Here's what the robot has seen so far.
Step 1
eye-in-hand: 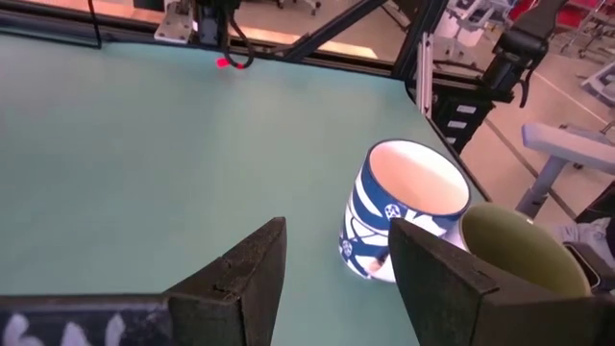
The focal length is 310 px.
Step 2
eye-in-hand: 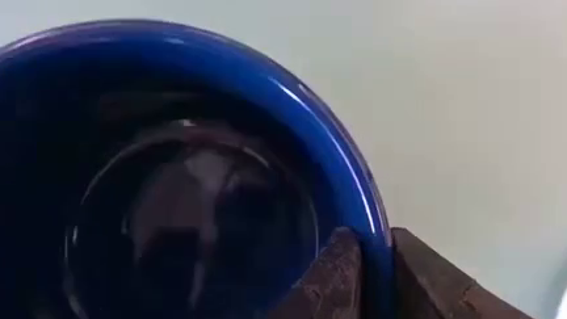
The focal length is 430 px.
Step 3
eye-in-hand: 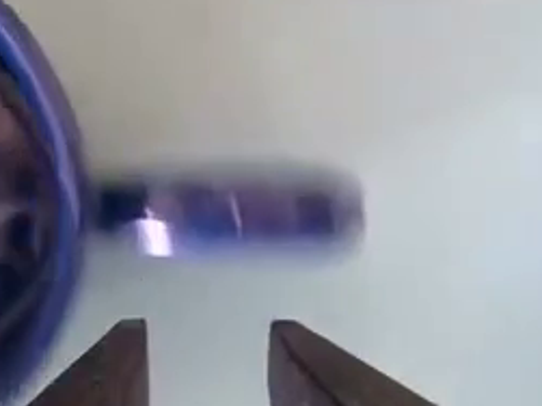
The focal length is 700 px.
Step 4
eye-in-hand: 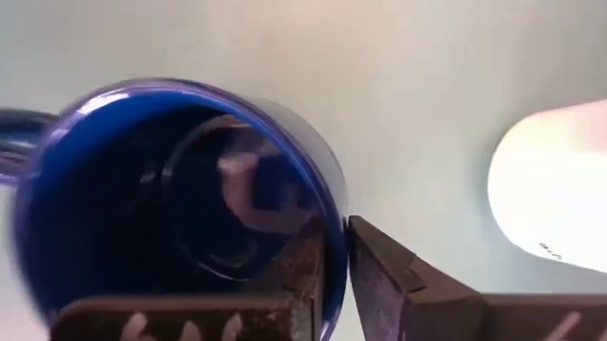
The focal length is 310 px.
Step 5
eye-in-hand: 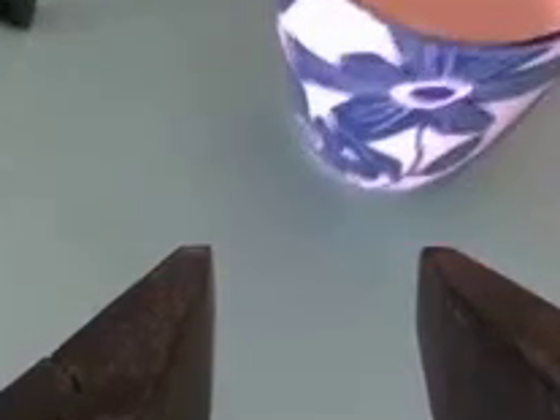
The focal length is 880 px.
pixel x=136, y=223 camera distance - 27.9 centimeters
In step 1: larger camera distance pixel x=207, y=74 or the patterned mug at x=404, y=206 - pixel x=207, y=74
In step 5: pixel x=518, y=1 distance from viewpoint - 22.4 centimeters
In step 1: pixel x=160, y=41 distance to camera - 49.4 centimeters
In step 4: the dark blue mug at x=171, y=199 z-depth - 14.2 centimeters
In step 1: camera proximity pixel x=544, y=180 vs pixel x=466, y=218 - pixel x=466, y=218
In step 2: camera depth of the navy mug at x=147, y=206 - 14.0 centimeters
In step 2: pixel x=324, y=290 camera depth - 7.0 centimeters
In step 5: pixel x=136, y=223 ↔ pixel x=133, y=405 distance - 21.4 centimeters
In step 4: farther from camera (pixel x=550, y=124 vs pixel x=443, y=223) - pixel x=443, y=223
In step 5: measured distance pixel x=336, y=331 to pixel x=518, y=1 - 11.0 centimeters
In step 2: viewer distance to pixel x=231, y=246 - 13.9 centimeters
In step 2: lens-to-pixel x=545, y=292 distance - 21.1 centimeters
